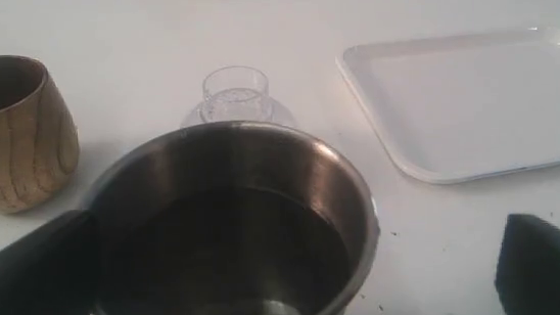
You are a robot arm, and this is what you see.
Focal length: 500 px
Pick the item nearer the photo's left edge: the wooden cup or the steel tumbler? the wooden cup
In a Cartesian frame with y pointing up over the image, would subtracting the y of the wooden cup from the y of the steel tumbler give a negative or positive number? negative
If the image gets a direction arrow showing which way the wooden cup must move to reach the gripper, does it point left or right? right
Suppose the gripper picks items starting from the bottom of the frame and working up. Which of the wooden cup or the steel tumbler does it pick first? the steel tumbler
